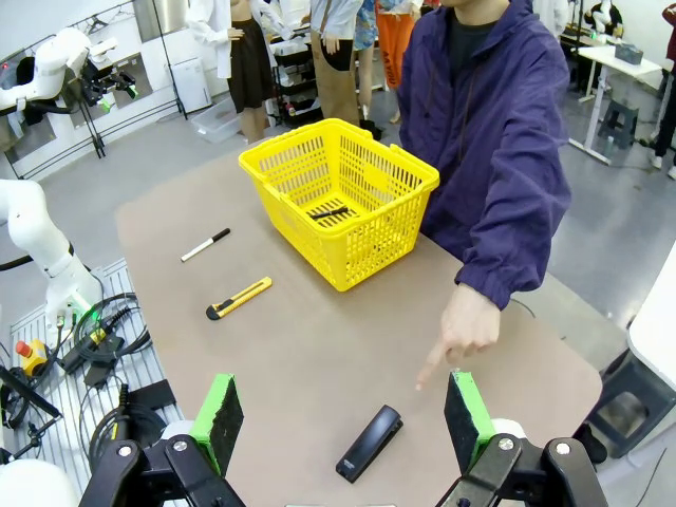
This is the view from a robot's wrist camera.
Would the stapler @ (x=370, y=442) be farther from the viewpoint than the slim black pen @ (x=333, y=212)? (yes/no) no
